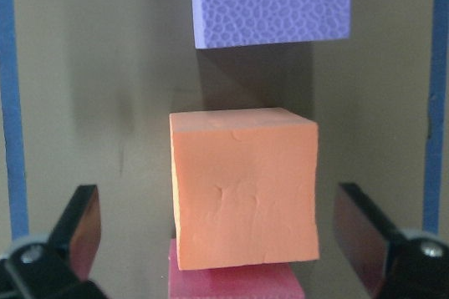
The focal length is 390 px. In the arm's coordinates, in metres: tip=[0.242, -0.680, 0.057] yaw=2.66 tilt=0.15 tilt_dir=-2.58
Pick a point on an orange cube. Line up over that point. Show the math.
Orange cube: at (245, 187)
Where the gripper would land: (216, 192)
Offset right in the picture ≈ 0.011 m
Offset up in the picture ≈ 0.006 m
Picture right, in the arm's axes = (cos(yaw), sin(yaw)) = (cos(2.66), sin(2.66)) = (-0.886, 0.463)
Picture up, in the arm's axes = (-sin(yaw), cos(yaw)) = (-0.463, -0.886)
Move = offset right × picture right + offset up × picture up = 0.011 × (-0.886, 0.463) + 0.006 × (-0.463, -0.886) = (-0.013, 0.000) m
Target = tip + move = (0.242, -0.680) + (-0.013, 0.000) = (0.229, -0.680) m
Distance to move = √((-0.013)² + 0.000²) = 0.013 m
Lined up to begin with (within 0.02 m)? 0.013 < 0.02, so yes
